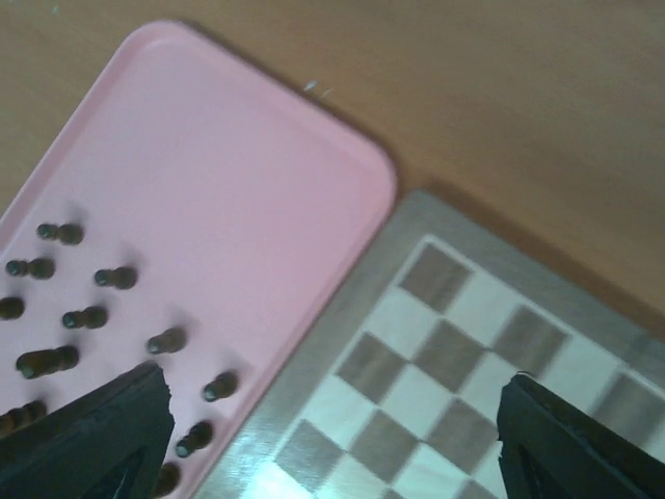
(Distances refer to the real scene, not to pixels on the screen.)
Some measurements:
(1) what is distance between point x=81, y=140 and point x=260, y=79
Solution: Approx. 14.0 cm.
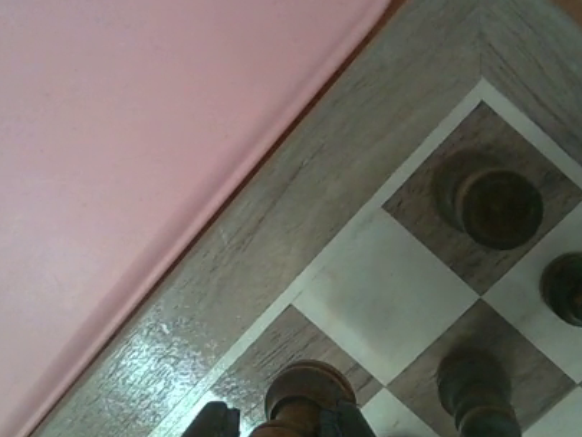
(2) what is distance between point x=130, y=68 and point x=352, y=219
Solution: Approx. 7.3 cm.
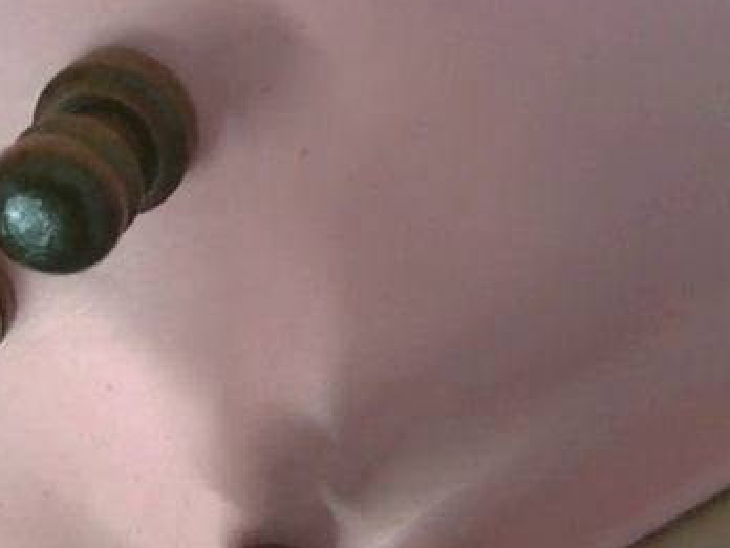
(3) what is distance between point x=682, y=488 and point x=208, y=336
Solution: Approx. 5.4 cm.
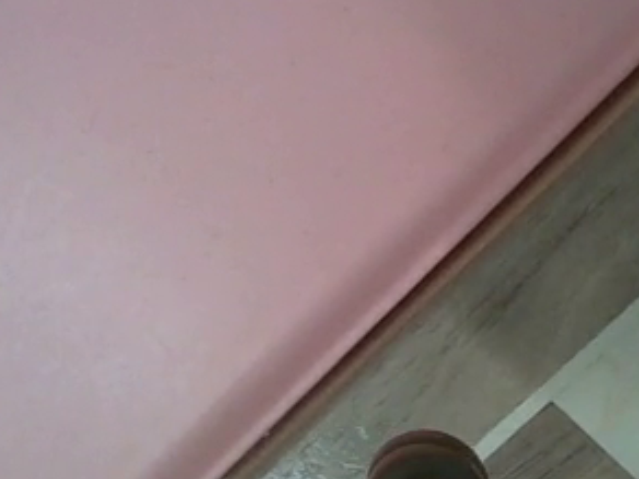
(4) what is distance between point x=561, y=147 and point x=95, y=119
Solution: Approx. 8.3 cm.
